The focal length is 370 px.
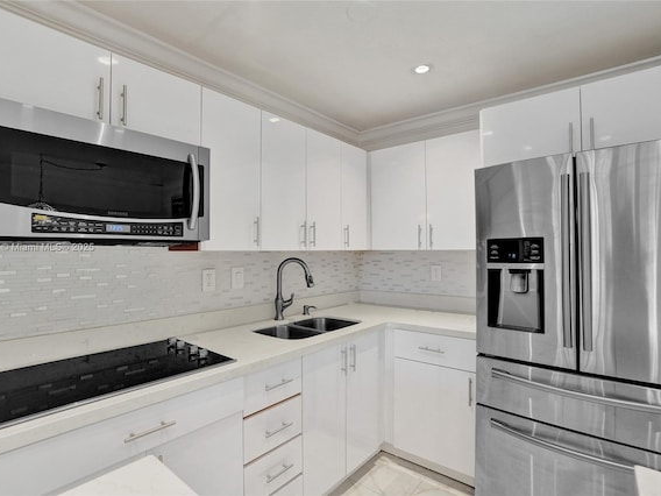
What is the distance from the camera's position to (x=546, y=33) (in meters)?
1.82

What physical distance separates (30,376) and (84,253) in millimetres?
537

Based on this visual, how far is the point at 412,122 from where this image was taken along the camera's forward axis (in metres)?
2.99

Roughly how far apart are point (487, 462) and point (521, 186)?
1328 millimetres

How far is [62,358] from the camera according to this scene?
1.50 meters

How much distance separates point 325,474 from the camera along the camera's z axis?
1.96 metres

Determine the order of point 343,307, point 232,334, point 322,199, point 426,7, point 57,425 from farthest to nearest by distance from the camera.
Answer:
point 343,307 → point 322,199 → point 232,334 → point 426,7 → point 57,425

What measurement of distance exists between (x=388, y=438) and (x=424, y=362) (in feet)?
1.99

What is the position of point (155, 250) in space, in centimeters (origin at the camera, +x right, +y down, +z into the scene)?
(-90, 2, 186)

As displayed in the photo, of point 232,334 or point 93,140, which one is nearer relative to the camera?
point 93,140

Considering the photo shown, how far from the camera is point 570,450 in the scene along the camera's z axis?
5.13ft

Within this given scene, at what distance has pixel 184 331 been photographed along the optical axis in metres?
1.96

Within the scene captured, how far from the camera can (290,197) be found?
2.16 metres

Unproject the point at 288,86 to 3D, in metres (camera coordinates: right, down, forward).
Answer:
(-0.28, -1.04, 2.38)

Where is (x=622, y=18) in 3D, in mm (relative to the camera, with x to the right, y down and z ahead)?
(1320, -1043, 1721)

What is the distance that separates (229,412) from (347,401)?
34.4 inches

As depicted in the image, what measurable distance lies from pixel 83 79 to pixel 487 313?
1969mm

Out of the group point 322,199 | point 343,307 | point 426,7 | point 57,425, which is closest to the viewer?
point 57,425

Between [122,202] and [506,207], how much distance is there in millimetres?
1648

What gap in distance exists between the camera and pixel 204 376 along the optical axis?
1.35 metres

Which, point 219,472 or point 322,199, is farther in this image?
point 322,199

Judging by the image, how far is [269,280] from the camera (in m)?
2.50

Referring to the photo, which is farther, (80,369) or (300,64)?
(300,64)
